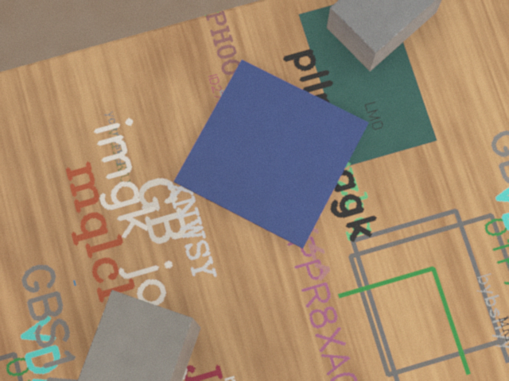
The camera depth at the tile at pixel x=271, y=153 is 0.528 metres.
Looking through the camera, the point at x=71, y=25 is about 0.968 metres away.
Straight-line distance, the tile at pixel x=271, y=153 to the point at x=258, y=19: 0.078 metres.
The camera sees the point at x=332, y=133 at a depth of 0.530 metres.
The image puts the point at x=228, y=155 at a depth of 0.528 metres.
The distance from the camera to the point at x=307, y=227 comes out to 0.520 metres.
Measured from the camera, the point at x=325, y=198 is 0.523 metres away.
